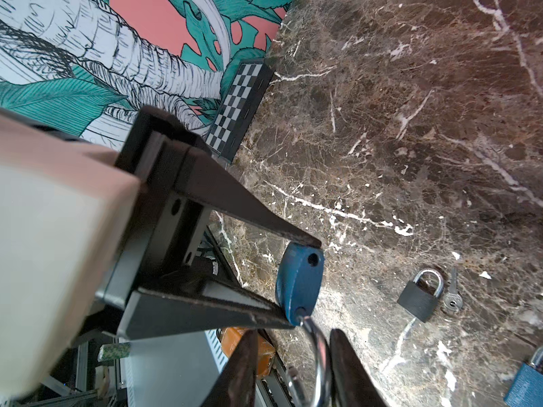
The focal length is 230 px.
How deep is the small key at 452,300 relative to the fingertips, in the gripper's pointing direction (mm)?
105 mm
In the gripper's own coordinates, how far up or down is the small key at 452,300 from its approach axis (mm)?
92 mm down
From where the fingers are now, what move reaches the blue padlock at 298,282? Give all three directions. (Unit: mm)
6 mm right, then 4 mm up, then 28 mm forward
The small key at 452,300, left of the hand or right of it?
right
